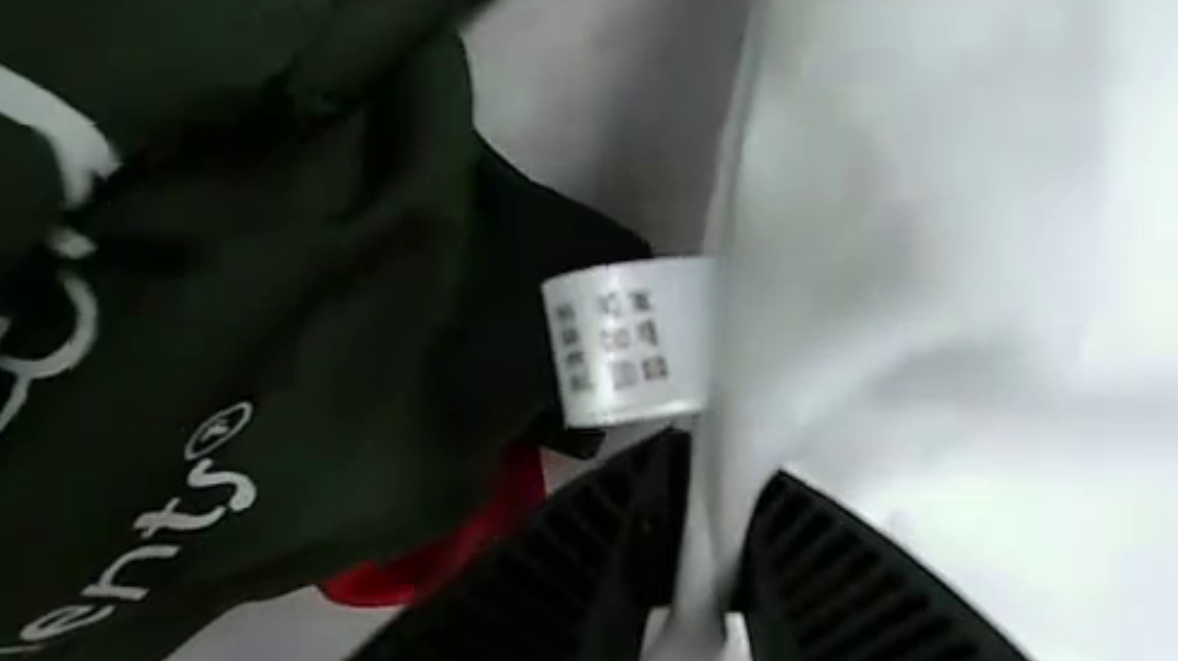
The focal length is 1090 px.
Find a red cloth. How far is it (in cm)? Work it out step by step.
Pixel: (372, 585)
Endpoints: (351, 605), (542, 469)
Size in the image = sqrt((542 - 351)^2 + (605 - 469)^2) = 234 px
True size: about 3.9 cm
Depth = focal length * true size / size in the image = 1090 * 3.9 / 234 = 18.2 cm
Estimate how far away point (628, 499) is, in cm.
12.0
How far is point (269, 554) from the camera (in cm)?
17.5
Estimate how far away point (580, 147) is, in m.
0.20
